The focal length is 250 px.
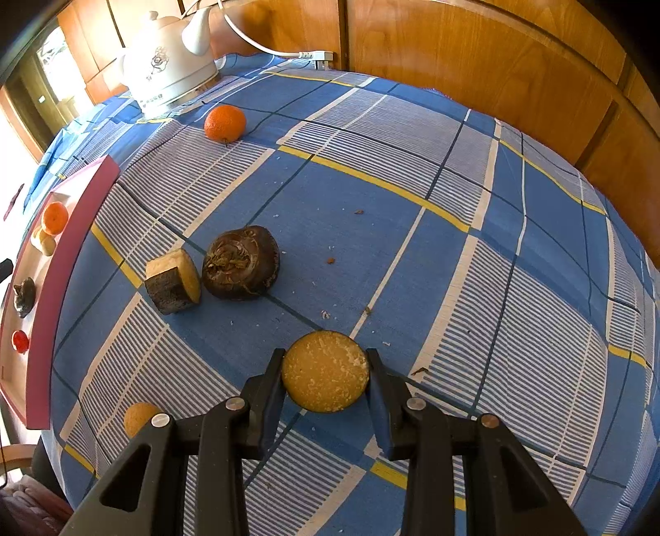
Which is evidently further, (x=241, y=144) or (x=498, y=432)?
(x=241, y=144)

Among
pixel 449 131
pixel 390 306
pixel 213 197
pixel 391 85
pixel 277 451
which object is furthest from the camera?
pixel 391 85

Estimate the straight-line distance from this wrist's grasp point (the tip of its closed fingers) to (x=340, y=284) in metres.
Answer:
0.041

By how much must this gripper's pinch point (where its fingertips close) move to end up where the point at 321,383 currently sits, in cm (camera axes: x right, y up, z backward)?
(-0.2, -0.2, 3.3)

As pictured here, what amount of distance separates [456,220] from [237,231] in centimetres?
14.1

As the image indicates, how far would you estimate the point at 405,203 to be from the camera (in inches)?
6.31

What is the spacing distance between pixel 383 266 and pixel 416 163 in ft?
0.328

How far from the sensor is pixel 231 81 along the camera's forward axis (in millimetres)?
283

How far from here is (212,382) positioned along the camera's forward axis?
0.120 meters

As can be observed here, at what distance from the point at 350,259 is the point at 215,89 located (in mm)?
362

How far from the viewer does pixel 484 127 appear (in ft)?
0.656

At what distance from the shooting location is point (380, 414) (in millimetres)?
80

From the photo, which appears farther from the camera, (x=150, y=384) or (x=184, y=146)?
(x=184, y=146)

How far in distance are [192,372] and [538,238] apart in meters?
0.258

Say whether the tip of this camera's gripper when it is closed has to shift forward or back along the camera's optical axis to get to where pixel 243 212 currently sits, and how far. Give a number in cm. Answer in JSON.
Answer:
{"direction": "forward", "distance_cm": 3.5}

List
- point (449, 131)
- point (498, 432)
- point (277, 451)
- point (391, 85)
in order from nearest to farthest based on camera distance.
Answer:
point (498, 432) → point (277, 451) → point (449, 131) → point (391, 85)

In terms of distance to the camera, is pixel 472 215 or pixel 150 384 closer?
pixel 150 384

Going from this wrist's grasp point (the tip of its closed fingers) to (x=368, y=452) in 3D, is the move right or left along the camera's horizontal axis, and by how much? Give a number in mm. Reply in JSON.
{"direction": "right", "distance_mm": 21}

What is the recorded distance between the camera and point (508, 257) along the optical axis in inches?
5.54

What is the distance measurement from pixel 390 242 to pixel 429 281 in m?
0.034

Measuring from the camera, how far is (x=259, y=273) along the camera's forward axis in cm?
12.3

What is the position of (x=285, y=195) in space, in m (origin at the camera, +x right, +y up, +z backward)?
(-0.028, 0.065, -0.168)

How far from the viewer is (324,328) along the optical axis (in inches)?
5.17

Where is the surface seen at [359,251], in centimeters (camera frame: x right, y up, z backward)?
(2.1, 2.2, -14.9)

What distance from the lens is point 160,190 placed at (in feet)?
0.588

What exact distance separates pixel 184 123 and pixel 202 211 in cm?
16.7

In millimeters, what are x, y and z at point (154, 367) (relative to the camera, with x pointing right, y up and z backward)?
(-102, -47, -122)
